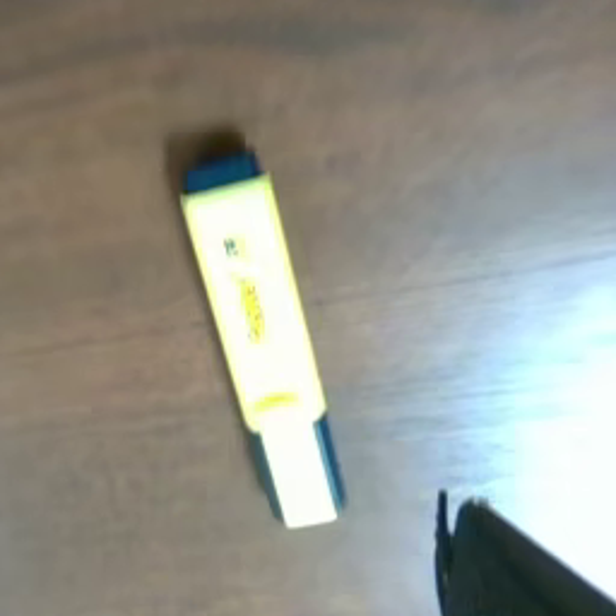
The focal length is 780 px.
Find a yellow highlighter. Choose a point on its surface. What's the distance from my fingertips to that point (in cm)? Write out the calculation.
Where the fingertips would meet: pixel (198, 541), depth ~ 9.5 cm
Yellow highlighter: pixel (232, 200), depth ~ 21.9 cm
Ahead = object depth - fingertip depth = 21.9 - 9.5 = 12.4 cm
Right of the fingertips ~ 0.9 cm
Down from the fingertips ~ -5.0 cm
Total distance = sqrt(ahead**2 + right**2 + down**2) = sqrt(12.4**2 + 0.9**2 + (-5.0)**2) = 13.4 cm
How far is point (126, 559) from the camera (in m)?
0.269
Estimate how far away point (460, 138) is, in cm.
22.4
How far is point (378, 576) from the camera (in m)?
0.263
